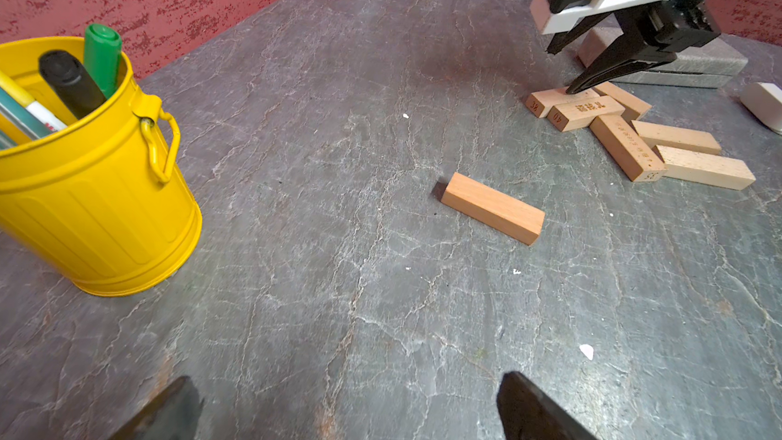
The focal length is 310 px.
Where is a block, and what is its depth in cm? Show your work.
Position in the image: (472, 198)
Endpoints: (486, 224), (501, 192)
Apparent size = sqrt((501 - 486)**2 + (224 - 192)**2) = 35 px
Physical size ~ 2.8 cm
Distance = focal length * physical size / apparent size = 310 * 2.8 / 35 = 24.8 cm
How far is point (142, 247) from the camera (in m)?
0.19
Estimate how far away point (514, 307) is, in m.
0.21
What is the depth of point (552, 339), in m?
0.20
